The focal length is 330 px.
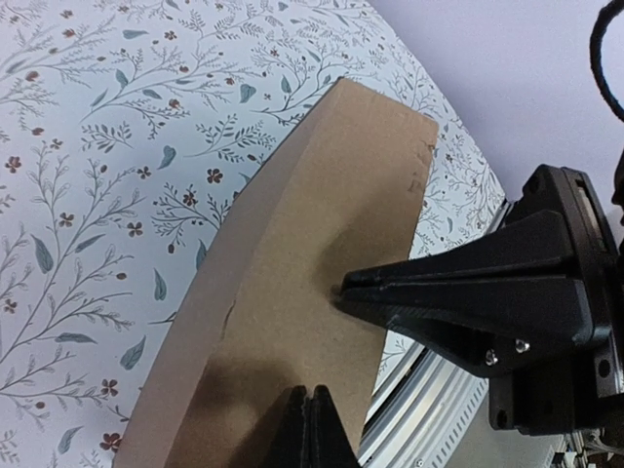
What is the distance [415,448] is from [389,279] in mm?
342

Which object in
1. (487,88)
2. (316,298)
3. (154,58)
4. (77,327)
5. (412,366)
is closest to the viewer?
(316,298)

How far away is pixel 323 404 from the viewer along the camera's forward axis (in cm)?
8.0

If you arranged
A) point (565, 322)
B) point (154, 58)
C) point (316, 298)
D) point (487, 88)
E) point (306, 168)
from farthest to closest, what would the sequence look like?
point (487, 88) > point (154, 58) > point (306, 168) > point (316, 298) > point (565, 322)

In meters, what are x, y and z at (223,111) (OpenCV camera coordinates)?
(-0.092, -0.128, 0.338)

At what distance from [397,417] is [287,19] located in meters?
0.568

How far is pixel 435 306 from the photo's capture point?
9.2 cm

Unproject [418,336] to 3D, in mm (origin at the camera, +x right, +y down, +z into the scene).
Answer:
(40, 39, 114)

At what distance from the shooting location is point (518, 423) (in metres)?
0.097

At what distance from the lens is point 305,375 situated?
0.100 metres

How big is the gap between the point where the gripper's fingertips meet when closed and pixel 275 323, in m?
0.027

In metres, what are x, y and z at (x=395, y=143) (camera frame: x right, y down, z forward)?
(0.043, -0.042, 0.158)

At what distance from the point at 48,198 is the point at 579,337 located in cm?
34.0

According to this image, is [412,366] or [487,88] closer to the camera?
[412,366]

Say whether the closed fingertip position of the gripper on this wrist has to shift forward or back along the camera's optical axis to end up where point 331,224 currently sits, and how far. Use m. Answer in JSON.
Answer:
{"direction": "forward", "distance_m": 0.033}

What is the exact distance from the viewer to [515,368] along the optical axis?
0.100m

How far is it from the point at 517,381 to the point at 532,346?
38mm

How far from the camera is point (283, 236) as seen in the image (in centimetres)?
11.7

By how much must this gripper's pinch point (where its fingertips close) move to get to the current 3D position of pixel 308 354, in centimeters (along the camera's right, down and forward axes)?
(0.0, -1.2, 1.0)

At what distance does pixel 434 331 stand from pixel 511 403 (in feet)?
0.154

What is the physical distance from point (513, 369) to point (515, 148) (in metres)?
0.684

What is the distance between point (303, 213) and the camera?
0.123 metres

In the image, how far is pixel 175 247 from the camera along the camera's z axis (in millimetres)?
271

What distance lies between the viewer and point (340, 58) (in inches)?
18.87

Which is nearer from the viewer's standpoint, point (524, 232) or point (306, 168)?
point (524, 232)

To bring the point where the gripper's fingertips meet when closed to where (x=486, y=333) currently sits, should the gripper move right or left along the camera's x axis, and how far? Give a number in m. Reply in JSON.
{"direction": "right", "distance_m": 0.069}

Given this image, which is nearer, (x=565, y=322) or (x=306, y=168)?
(x=565, y=322)
